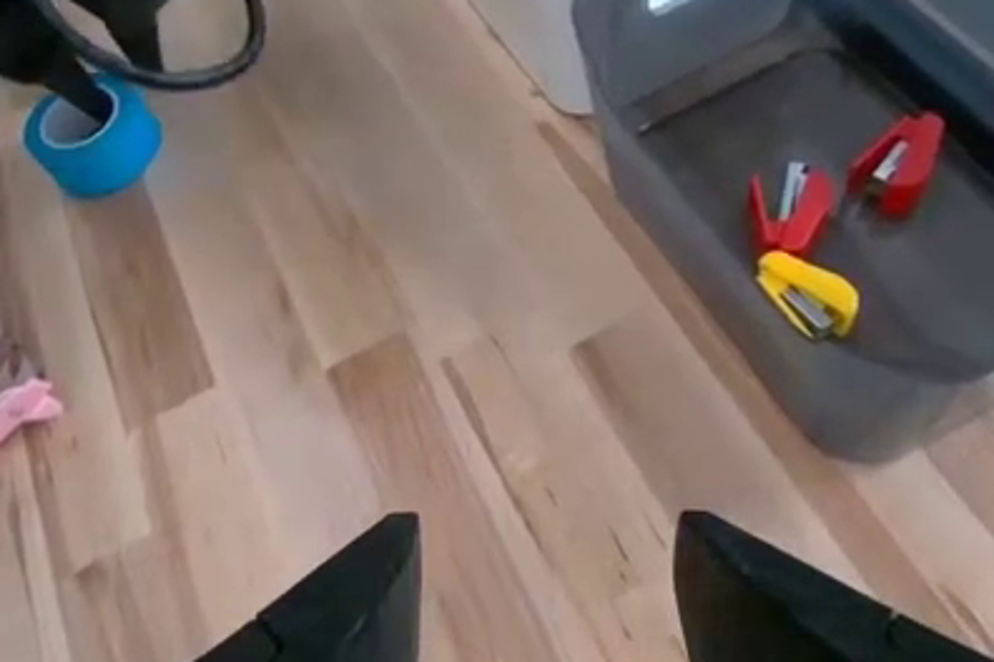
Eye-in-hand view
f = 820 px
Distance and direction, both horizontal and vertical, from the gripper's aim to the blue tape roll at column 96, row 161?
Answer: Correction is 19.8cm to the left and 2.8cm up.
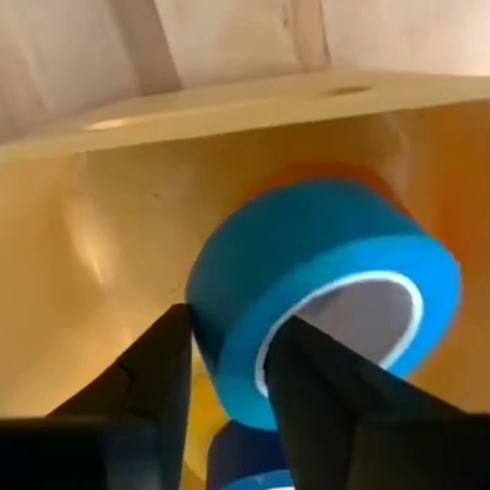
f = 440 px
Distance and direction, both horizontal and vertical, from the gripper's aim to the blue tape roll at column 319, row 237?
Answer: Correction is 1.4cm to the right and 2.8cm up.
